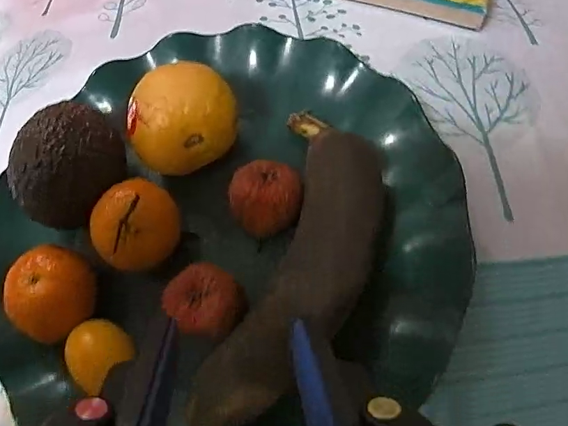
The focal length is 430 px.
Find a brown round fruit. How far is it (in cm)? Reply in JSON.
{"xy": [266, 191], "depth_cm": 16.9}
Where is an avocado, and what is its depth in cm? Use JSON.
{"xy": [68, 153], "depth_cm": 17.5}
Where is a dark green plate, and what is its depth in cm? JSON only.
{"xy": [401, 329], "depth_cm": 14.3}
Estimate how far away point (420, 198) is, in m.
0.163
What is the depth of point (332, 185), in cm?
16.4
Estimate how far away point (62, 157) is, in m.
0.174
